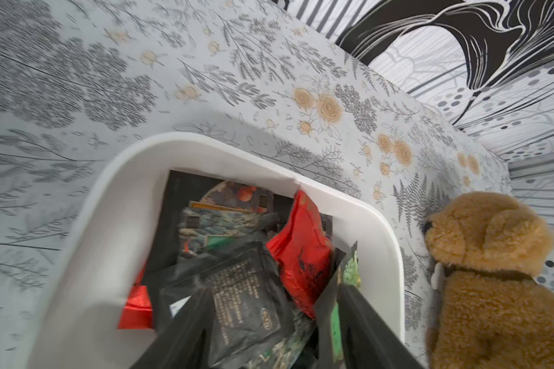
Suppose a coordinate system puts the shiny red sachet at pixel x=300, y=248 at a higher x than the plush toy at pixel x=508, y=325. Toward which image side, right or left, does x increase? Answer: Left.
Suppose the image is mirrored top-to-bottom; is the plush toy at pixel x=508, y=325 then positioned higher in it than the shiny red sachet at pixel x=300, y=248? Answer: Yes.
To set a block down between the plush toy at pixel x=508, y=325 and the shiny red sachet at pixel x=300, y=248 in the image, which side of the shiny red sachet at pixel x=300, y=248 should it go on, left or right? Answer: Right.
